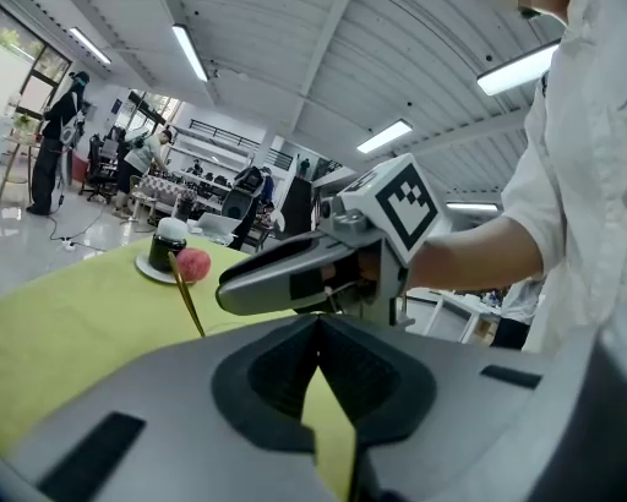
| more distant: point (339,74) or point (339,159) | point (339,159) |
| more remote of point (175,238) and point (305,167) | point (305,167) |
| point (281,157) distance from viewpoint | 3.92 m |
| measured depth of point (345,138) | 2.99 m |
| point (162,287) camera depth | 0.28 m |
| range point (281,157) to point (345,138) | 1.67 m |
